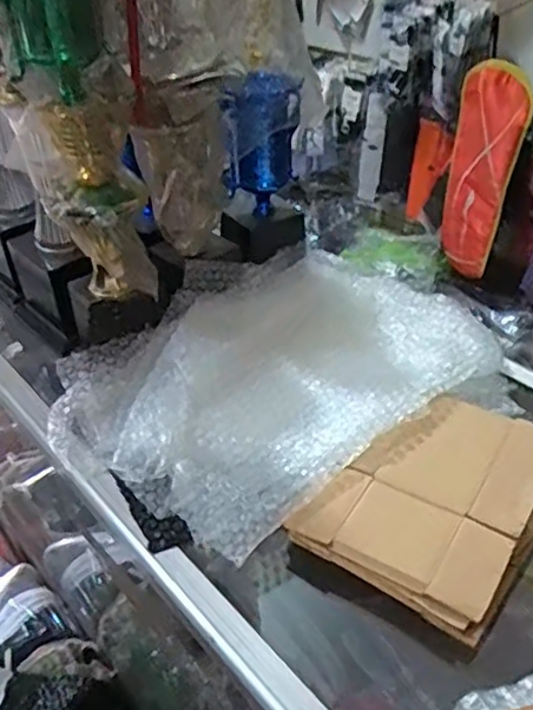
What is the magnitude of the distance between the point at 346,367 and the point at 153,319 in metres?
0.204

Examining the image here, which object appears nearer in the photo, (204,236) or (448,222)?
(204,236)

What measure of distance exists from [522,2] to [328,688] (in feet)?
6.613

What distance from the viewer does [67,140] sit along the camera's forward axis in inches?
24.09

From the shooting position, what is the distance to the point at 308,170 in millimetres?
2677

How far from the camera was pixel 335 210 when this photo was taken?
2693mm

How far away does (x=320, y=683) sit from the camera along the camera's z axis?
63.5cm

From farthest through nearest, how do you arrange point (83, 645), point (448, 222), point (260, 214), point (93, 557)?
1. point (448, 222)
2. point (93, 557)
3. point (83, 645)
4. point (260, 214)

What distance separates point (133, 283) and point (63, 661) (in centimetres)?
65.1

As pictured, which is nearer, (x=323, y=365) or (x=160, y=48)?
(x=160, y=48)

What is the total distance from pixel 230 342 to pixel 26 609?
26.65 inches

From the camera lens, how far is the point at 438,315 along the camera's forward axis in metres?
0.754

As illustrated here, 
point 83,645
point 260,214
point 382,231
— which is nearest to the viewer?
point 260,214

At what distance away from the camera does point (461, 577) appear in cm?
50.1

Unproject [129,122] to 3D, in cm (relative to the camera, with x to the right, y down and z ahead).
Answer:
(-12.5, -21.2, 62.0)

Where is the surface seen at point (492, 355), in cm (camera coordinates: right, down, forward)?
(22.7, 0.1, 70.0)

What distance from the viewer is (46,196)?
661 millimetres

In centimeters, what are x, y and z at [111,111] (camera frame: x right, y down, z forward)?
(-13.7, -21.5, 59.9)

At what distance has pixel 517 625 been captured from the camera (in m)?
0.661

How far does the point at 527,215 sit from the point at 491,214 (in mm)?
106

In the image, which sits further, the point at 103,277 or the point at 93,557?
the point at 93,557

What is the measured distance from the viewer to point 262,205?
32.74 inches

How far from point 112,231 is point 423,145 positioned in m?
1.902
